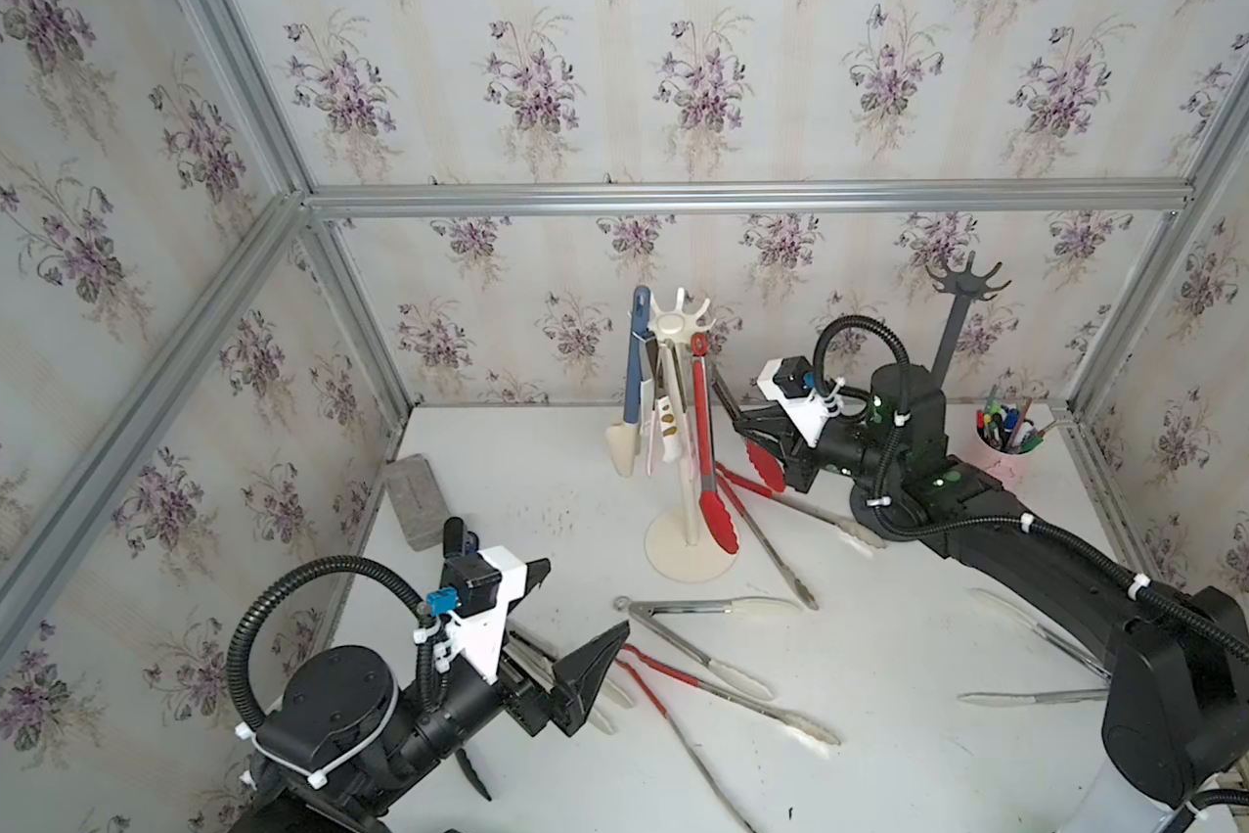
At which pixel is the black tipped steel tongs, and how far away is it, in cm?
(465, 760), 82.6 cm
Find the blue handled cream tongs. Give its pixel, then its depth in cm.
(619, 442), 86.7 cm
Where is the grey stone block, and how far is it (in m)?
(422, 510), 1.051 m
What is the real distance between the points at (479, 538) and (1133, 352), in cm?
106.8
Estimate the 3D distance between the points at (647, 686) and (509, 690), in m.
0.43
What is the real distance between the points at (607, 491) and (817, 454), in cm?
47.9
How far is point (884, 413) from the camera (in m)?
0.66
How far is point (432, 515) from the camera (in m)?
1.04
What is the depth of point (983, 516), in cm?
60.2
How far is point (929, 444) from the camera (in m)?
0.66
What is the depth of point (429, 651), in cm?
45.3
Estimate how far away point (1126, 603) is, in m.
0.50
